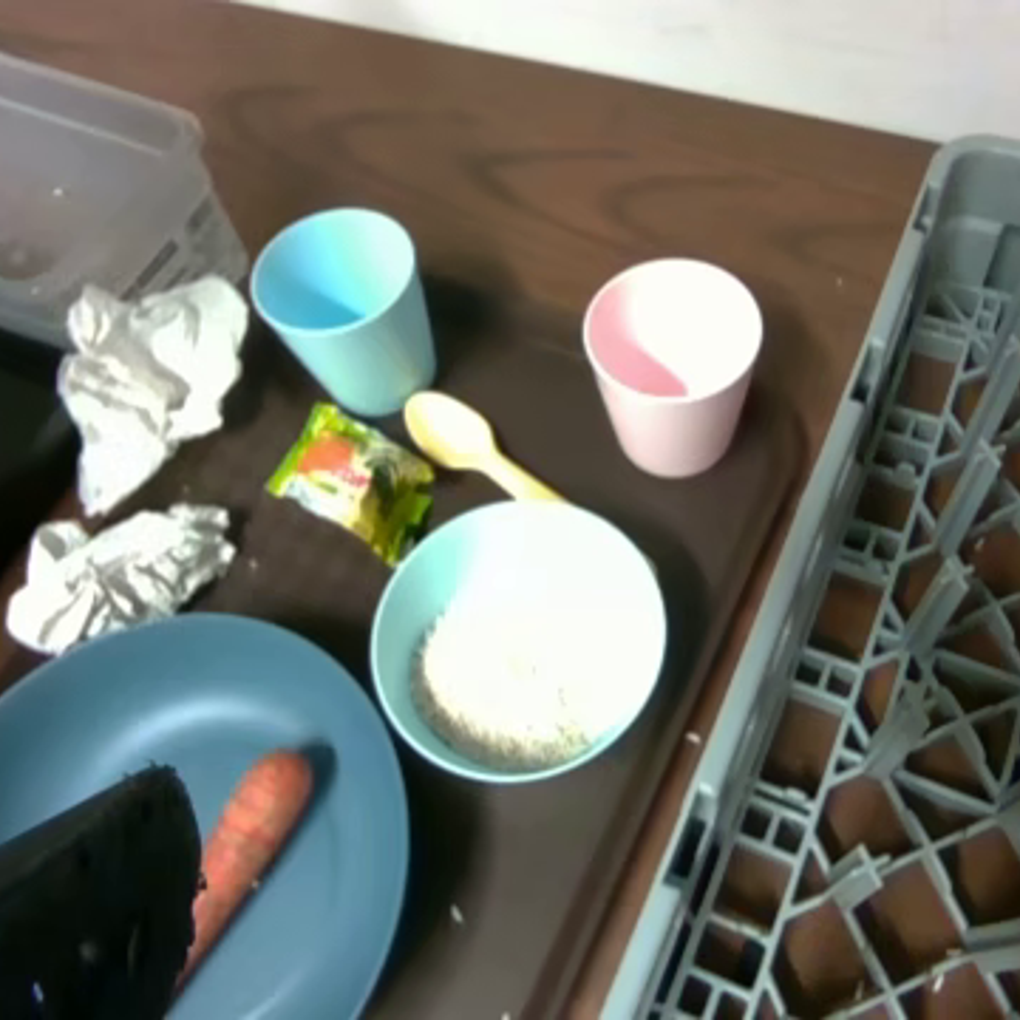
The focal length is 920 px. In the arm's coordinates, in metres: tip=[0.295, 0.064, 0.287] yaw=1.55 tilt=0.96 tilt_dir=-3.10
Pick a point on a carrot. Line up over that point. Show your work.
Carrot: at (270, 797)
Spot straight below the gripper: (693, 985)
Offset right in the picture ~ -0.167 m
Offset up in the picture ~ 0.066 m
Picture right, in the arm's axes = (cos(yaw), sin(yaw)) = (cos(1.55), sin(1.55)) = (0.021, 1.000)
Picture up, in the arm's axes = (-sin(yaw), cos(yaw)) = (-1.000, 0.021)
Move = offset right * picture right + offset up * picture up = -0.167 * (0.021, 1.000) + 0.066 * (-1.000, 0.021) = (-0.070, -0.166) m
New position = tip + move = (0.295, 0.064) + (-0.070, -0.166) = (0.225, -0.102) m
Distance to move = sqrt((-0.070)**2 + (-0.166)**2) = 0.180 m
Already lined up (within 0.02 m)? 0.180 >= 0.02, so no
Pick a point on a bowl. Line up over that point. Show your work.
Bowl: at (534, 562)
Spot straight below the gripper: (693, 985)
Offset right in the picture ~ -0.067 m
Offset up in the picture ~ 0.169 m
Picture right, in the arm's axes = (cos(yaw), sin(yaw)) = (cos(1.55), sin(1.55)) = (0.021, 1.000)
Picture up, in the arm's axes = (-sin(yaw), cos(yaw)) = (-1.000, 0.021)
Move = offset right * picture right + offset up * picture up = -0.067 * (0.021, 1.000) + 0.169 * (-1.000, 0.021) = (-0.170, -0.063) m
New position = tip + move = (0.295, 0.064) + (-0.170, -0.063) = (0.125, 0.001) m
Distance to move = sqrt((-0.170)**2 + (-0.063)**2) = 0.181 m
Already lined up (within 0.02 m)? 0.181 >= 0.02, so no
